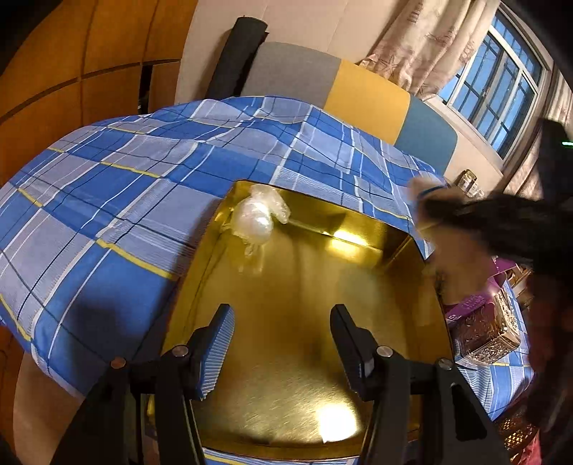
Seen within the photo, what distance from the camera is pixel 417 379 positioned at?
6.1 centimetres

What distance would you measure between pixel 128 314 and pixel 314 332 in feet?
0.601

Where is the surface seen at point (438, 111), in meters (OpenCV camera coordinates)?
(1.014, -0.896, 0.935)

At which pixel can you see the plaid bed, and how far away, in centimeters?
(107, 186), 26.1 centimeters

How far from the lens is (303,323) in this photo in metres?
0.214

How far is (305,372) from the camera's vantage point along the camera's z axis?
179 millimetres

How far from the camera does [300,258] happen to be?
0.272m

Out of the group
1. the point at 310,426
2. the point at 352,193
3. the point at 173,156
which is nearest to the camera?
the point at 310,426

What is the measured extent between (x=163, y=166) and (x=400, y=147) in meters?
1.018

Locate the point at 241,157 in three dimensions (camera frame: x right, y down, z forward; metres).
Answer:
(-0.076, -0.174, 0.386)

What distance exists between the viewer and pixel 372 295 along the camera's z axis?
10.45 inches

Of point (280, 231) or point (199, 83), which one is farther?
point (199, 83)

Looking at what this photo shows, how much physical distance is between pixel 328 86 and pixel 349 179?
630 millimetres

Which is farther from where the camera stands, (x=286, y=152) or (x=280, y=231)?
(x=286, y=152)

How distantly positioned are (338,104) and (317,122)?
0.338 m

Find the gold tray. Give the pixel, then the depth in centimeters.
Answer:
(287, 340), 19.7 centimeters

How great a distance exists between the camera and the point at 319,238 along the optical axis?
0.307 metres

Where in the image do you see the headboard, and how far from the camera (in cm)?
(365,97), 76.7 cm

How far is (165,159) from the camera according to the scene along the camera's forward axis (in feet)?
1.119

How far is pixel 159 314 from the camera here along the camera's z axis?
6.97 inches
